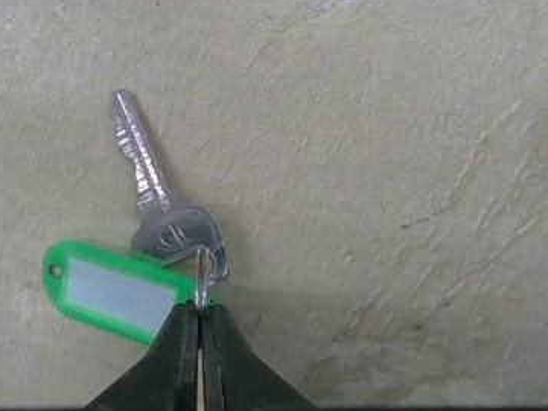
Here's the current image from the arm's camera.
What's the distance to the green tag at (108, 291) from the camera position? Report lengths in cm. Roughly is fine.
16
Find the distance between the green-tagged key at (154, 183) and the camera. Report lengths in cm. Roughly is fine.
16
How far from the camera would you say the spot at (139, 46) is? Report lengths in cm. Roughly is fine.
16
At what distance from the camera does the spot at (186, 105) appear? Report lengths in cm. Roughly is fine.
16
What's the distance from my viewpoint to the spot at (532, 318)? Report lengths in cm. Roughly is fine.
17
